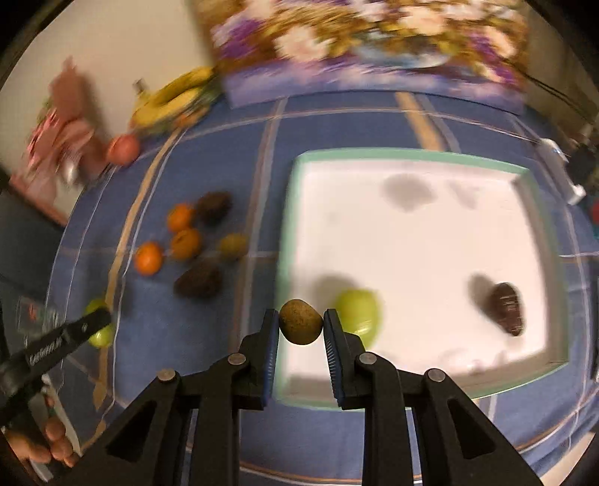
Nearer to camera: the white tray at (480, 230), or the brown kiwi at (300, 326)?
the brown kiwi
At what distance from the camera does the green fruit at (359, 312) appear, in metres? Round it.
about 0.15 m
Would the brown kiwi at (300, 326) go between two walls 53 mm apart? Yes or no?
yes
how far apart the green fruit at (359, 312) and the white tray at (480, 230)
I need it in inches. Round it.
about 6 in
